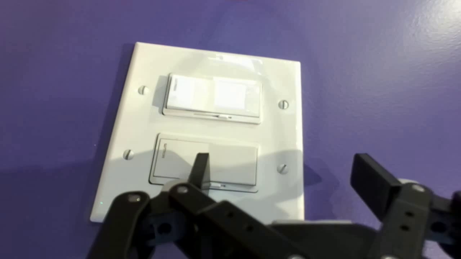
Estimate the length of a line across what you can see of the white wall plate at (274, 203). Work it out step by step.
Real size ≈ 12.4 cm
Edge pixels: (112, 132), (301, 133)
Apparent size = √((301 - 112)² + (133 - 132)²) = 189 px
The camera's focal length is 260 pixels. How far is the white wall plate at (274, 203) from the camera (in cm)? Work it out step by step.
Distance from the camera = focal length · real size / apparent size = 260 · 12.4 / 189 = 17.1 cm
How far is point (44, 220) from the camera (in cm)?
14.9
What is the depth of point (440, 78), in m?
0.214
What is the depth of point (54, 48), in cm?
19.1
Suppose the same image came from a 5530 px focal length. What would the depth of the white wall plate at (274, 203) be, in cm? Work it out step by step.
Distance from the camera = focal length · real size / apparent size = 5530 · 12.4 / 189 = 362.8 cm
